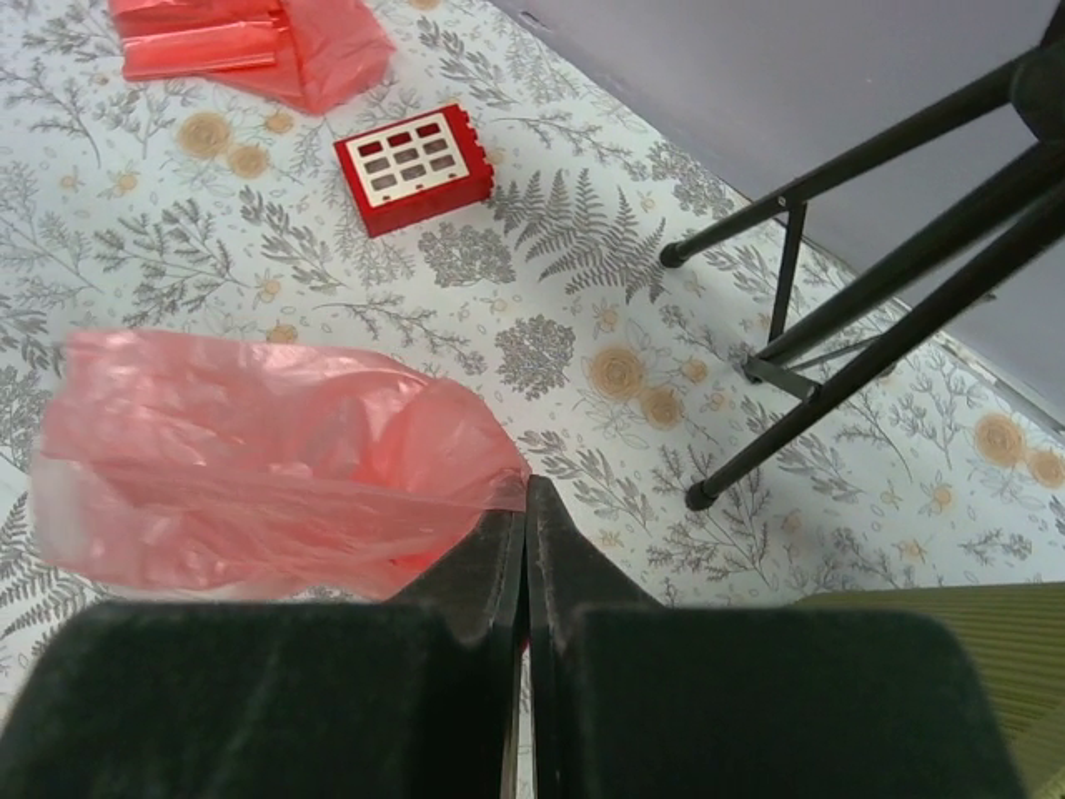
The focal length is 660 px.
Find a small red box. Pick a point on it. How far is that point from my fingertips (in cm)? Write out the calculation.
Where the fingertips would meet: at (527, 491), depth ≈ 14.9 cm
Small red box: at (420, 167), depth ≈ 46.2 cm
Ahead = object depth − fingertip depth = 46.2 − 14.9 = 31.3 cm
Right of the fingertips ≈ -7.9 cm
Down from the fingertips ≈ -18.9 cm
Total distance = √(ahead² + right² + down²) = √(31.3² + (-7.9)² + (-18.9)²) = 37.4 cm
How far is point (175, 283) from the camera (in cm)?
46.5
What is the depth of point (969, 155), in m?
0.387
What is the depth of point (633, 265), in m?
0.493
